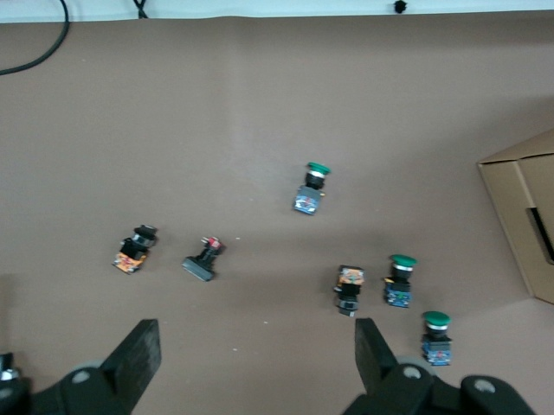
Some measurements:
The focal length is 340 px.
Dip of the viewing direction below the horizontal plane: 89 deg
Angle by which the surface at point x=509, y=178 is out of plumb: 0 deg
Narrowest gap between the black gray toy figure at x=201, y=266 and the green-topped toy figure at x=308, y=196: 0.126 m
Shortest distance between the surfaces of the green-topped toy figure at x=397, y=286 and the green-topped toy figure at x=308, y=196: 0.142 m
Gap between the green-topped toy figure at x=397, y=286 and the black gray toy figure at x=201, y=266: 0.260 m
